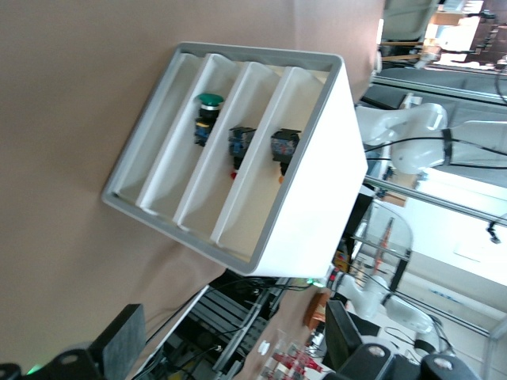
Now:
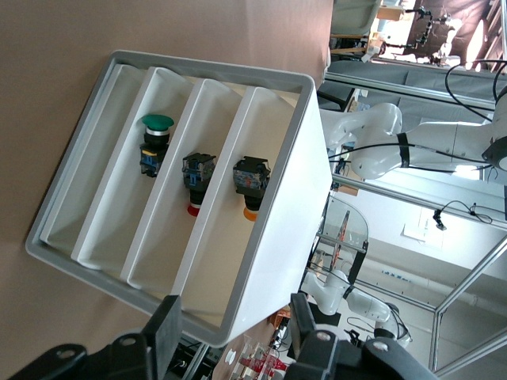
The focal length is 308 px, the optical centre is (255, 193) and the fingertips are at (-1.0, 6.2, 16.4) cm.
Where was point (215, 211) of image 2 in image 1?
[252, 174]
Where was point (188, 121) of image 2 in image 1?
[235, 98]
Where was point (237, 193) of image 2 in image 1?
[274, 161]
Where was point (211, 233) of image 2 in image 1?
[249, 196]
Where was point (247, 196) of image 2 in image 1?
[282, 163]
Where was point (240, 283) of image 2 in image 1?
[266, 231]
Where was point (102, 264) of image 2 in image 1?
[159, 212]
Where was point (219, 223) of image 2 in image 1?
[256, 188]
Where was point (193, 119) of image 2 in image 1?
[239, 96]
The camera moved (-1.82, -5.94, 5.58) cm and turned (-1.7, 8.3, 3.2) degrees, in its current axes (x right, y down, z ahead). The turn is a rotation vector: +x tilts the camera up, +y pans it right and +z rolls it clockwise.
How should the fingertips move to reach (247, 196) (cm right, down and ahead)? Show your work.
Match in image 1: (282, 163)
Lens distortion: small
Corrected for the turn = (282, 163) rotated by (1.7, -8.3, -3.2) degrees = (235, 154)
Disparity in y = 154 - 196 = -42 px
Pixels from centre = 154 - 193 = -39 px
Depth = (focal length * move down - pixels from centre * move ahead) / disparity = (308 * (-5.94) - (-39) * 5.58) / (-42) = (-1829.52 - (-217.62)) / (-42) = -1611.9 / (-42) = 38.4 cm
Right of the camera = (x - centre x) * depth / focal length = (247 - 255) * 38.4 / 308 = -1.0 cm
Down from the camera = (y - centre y) * depth / focal length = (196 - 193) * 38.4 / 308 = 0.4 cm
From the fingertips = (right, down, depth) - fingertips = (-1.0, 0.4, 38.4) - (-1.0, 6.2, 16.4) = (0.0, -5.8, 22.0) cm
Between the fingers? no
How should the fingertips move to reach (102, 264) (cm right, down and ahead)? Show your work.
Match in image 1: (159, 212)
Lens distortion: small
Corrected for the turn = (159, 212) rotated by (1.7, -8.3, -3.2) degrees = (109, 211)
Disparity in y = 211 - 264 = -53 px
Pixels from centre = 211 - 193 = 18 px
Depth = (focal length * move down - pixels from centre * move ahead) / disparity = (308 * (-5.94) - 18 * 5.58) / (-53) = (-1829.52 - 100.44) / (-53) = -1929.96 / (-53) = 36.4 cm
Right of the camera ≈ -18.3 cm
Down from the camera ≈ 8.4 cm
From the fingertips = (right, down, depth) - fingertips = (-18.3, 8.4, 36.4) - (-1.0, 6.2, 16.4) = (-17.3, 2.2, 20.0) cm
Between the fingers? no
